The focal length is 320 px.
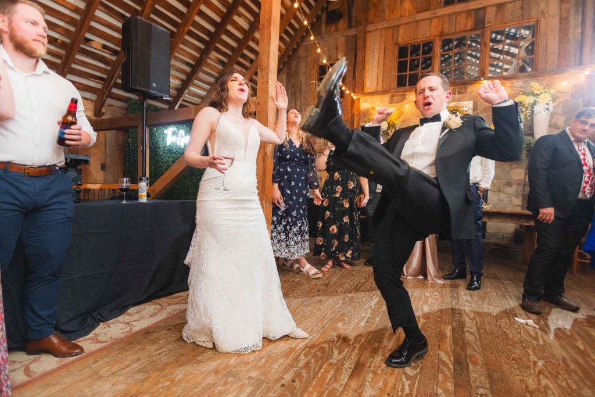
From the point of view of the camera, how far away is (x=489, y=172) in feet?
10.3

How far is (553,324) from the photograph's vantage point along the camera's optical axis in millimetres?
2270

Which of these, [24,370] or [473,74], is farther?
[473,74]

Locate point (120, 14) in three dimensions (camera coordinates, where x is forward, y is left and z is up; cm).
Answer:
(518, 290, 302)

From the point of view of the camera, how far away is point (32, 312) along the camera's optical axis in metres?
1.62

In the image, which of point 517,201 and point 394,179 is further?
point 517,201

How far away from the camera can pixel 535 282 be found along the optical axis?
2537mm

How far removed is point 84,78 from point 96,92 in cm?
39

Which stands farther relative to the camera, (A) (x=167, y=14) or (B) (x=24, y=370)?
(A) (x=167, y=14)

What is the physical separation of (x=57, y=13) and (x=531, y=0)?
25.5ft

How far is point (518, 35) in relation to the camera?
18.9ft

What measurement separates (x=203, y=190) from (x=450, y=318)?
1953 millimetres

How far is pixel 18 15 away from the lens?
1.42 meters

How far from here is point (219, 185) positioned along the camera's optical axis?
1.79 meters

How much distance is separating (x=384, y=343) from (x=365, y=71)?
636 centimetres

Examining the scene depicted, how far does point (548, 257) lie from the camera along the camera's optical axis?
8.23 feet

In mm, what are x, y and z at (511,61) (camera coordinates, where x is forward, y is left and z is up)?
(5758, -3901, 2499)

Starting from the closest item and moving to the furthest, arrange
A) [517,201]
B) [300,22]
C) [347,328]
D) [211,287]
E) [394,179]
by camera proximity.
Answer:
[394,179] → [211,287] → [347,328] → [517,201] → [300,22]

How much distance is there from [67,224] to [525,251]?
16.7ft

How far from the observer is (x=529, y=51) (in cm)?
567

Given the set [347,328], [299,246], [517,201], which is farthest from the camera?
[517,201]

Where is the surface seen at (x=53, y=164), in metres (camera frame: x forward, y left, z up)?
(1.60, 1.24, 0.17)

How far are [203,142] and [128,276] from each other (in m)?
1.21
